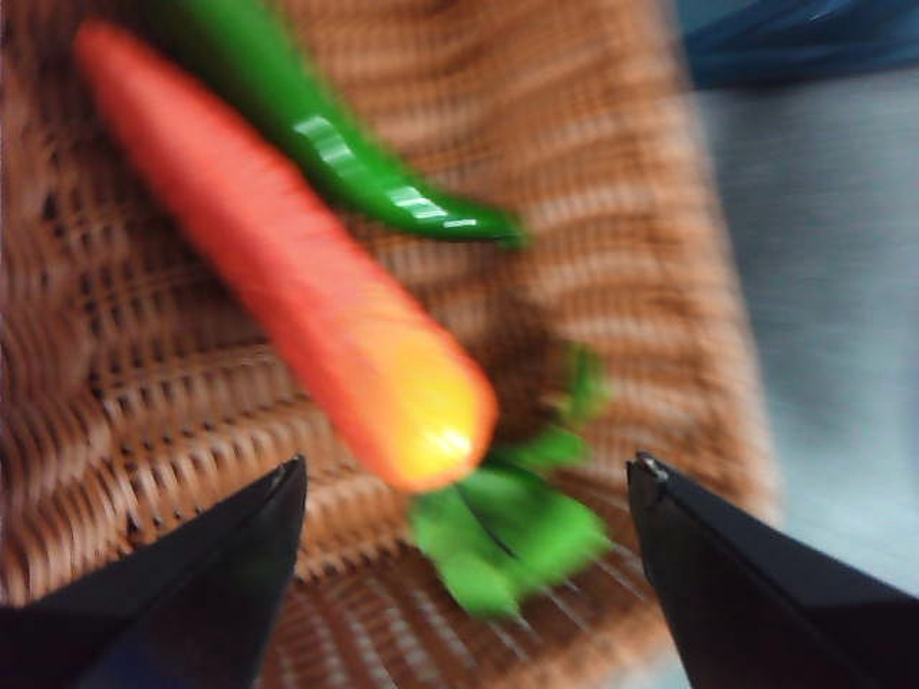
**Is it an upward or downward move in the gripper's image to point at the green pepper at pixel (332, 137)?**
Up

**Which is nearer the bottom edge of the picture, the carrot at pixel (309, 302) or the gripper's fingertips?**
The gripper's fingertips

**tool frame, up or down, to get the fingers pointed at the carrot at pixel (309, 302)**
Up

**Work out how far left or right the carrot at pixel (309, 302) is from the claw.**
Left: 4.0 cm

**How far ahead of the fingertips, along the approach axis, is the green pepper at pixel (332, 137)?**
About 6.8 cm

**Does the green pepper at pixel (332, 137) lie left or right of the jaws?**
Left

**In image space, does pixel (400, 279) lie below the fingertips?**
No

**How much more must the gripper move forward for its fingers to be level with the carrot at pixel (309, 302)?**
About 3.9 cm

